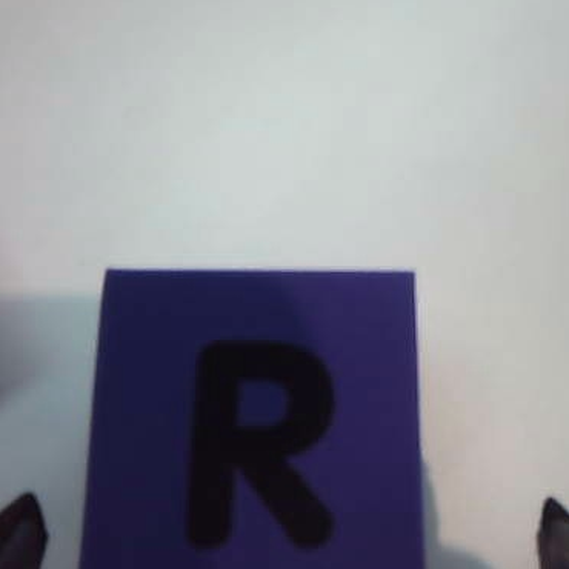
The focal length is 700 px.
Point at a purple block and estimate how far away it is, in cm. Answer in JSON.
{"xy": [156, 552], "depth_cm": 10.2}
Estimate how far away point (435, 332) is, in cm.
16.2
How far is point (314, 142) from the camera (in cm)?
17.3
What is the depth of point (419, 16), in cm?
18.3
